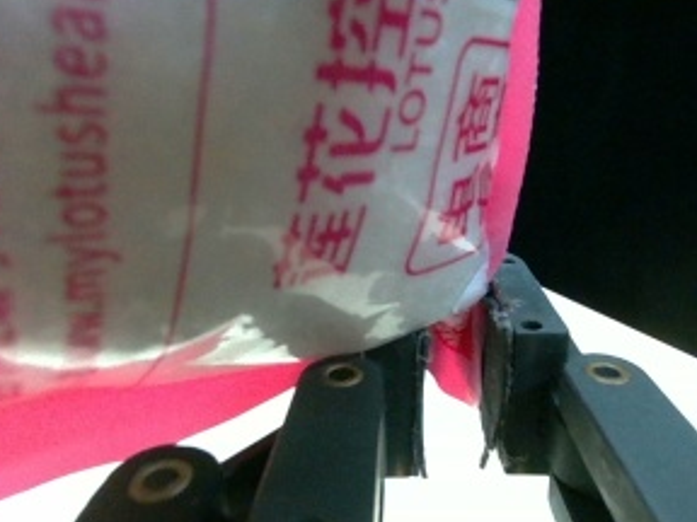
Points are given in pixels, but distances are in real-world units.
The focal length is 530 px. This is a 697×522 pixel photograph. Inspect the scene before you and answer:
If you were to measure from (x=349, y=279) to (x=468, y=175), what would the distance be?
0.021m

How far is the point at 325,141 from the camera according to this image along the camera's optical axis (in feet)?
0.184

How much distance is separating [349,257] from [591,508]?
0.046m

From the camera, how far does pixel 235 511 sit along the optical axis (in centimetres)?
6.2

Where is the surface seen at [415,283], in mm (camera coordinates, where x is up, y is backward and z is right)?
(-3, -75, 10)

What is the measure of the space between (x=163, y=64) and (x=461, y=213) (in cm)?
4.2

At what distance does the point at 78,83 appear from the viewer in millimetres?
45

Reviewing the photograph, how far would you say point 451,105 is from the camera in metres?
0.060

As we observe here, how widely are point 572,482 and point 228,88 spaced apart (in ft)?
0.217

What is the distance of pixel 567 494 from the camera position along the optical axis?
0.070m

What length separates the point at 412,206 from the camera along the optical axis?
67mm

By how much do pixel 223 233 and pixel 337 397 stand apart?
2.5cm

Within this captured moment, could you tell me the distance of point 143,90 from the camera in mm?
47

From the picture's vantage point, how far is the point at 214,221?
5.8 cm

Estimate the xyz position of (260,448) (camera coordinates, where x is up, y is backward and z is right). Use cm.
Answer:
(-2.4, -6.9, -1.1)

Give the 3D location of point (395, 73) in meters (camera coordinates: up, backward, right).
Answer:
(0.020, -0.054, 0.005)

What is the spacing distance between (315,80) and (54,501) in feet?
0.518

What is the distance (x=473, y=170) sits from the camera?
0.068m
